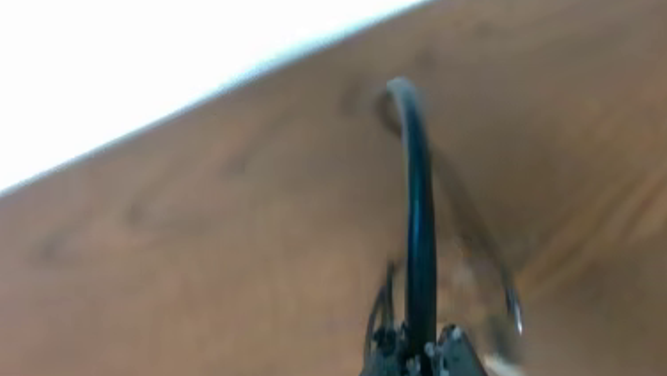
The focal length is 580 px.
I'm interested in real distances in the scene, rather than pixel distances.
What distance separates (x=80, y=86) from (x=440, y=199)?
0.363 metres

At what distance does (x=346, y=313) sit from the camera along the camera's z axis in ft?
1.637

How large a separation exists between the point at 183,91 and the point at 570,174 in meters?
0.405

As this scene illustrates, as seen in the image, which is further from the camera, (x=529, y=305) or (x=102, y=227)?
(x=102, y=227)

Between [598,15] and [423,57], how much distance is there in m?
0.193

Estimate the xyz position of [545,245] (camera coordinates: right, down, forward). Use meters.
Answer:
(0.184, 0.050, 0.481)

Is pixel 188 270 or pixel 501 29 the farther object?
pixel 501 29

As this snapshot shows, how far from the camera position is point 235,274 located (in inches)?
21.36

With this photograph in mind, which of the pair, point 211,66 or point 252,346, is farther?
point 211,66

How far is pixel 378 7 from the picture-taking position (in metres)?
0.633

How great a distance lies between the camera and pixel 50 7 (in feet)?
1.696

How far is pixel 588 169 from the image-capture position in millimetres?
503

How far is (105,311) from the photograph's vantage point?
558 millimetres

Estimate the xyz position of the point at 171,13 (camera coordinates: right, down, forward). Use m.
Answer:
(-0.149, -0.163, 0.556)

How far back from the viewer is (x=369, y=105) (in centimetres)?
59.4

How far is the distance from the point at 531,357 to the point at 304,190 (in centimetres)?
25.8

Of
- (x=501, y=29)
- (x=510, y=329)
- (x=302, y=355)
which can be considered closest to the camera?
(x=510, y=329)

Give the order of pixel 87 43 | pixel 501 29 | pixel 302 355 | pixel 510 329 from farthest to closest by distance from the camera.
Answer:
1. pixel 501 29
2. pixel 87 43
3. pixel 302 355
4. pixel 510 329

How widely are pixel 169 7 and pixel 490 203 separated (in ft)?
1.134

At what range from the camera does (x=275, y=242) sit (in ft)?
1.798

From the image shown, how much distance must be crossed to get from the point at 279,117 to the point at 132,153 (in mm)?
161

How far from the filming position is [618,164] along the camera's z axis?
0.498m

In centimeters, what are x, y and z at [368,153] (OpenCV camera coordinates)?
(3.6, -3.4, 56.8)
